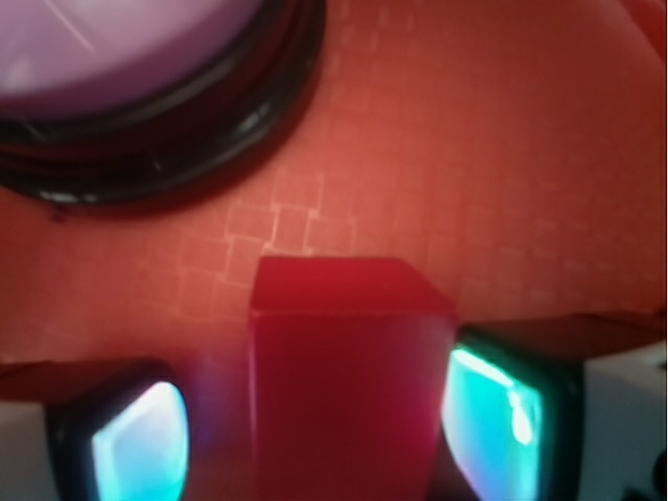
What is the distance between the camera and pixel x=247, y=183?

7.4 centimetres

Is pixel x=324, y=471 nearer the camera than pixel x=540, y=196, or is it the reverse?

pixel x=324, y=471

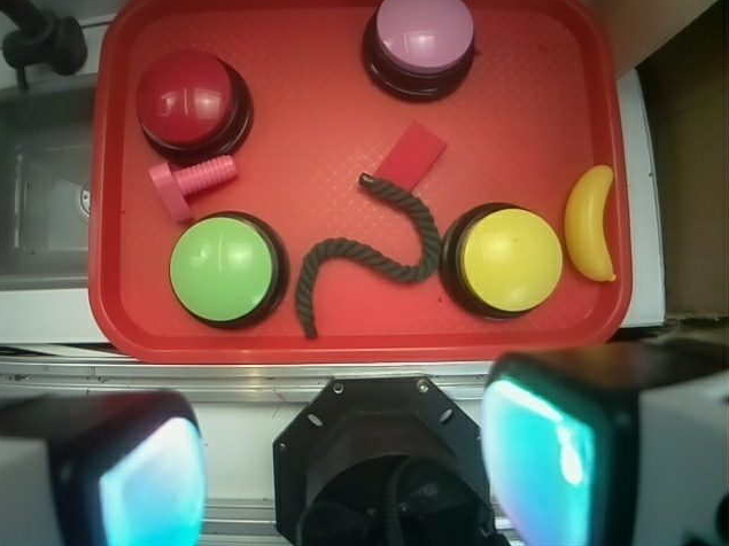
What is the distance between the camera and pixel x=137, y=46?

28.9 centimetres

